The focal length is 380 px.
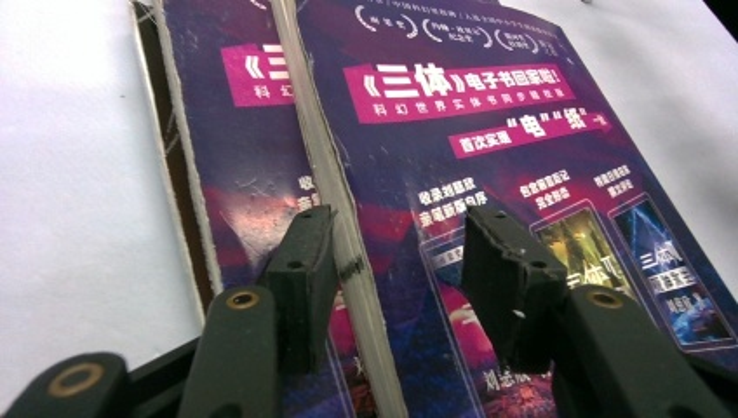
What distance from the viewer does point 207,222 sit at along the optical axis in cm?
10.4

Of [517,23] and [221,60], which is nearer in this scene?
[221,60]

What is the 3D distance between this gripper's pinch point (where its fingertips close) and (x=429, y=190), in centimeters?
1.6

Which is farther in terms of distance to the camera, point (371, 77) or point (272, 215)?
point (371, 77)

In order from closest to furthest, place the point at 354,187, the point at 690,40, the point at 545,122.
the point at 354,187 → the point at 545,122 → the point at 690,40

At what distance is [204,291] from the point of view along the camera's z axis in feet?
0.340

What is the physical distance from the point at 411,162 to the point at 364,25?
71 millimetres

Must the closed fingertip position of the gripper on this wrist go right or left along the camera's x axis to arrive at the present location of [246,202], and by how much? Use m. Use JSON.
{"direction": "left", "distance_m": 0.046}

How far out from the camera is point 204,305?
103mm

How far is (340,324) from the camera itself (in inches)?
4.32

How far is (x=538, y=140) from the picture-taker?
0.546 feet

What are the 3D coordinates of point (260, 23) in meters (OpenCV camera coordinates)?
(-0.041, -0.070, 0.142)

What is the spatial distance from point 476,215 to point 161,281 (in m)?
0.089

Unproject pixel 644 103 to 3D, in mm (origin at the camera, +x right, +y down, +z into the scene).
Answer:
(203, -78, 276)

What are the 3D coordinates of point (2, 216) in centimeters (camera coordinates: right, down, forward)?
(-9.7, 0.2, 9.9)

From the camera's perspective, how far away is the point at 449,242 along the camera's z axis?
110 mm

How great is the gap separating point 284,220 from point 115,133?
6.2 cm

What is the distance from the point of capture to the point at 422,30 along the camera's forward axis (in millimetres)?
167

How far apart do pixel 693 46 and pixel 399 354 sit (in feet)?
1.527

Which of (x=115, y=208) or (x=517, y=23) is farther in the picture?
(x=517, y=23)

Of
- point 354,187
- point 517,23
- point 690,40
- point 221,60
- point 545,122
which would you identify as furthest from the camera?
point 690,40

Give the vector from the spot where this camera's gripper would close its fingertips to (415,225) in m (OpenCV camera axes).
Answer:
(0.003, -0.003, -0.007)

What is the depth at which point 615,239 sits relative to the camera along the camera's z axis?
0.160 metres

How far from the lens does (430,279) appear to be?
10.7 cm

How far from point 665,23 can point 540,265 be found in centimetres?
44.6

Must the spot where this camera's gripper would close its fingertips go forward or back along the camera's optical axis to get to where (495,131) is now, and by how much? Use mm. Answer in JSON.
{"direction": "forward", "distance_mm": 43}

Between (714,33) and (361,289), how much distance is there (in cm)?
55.5
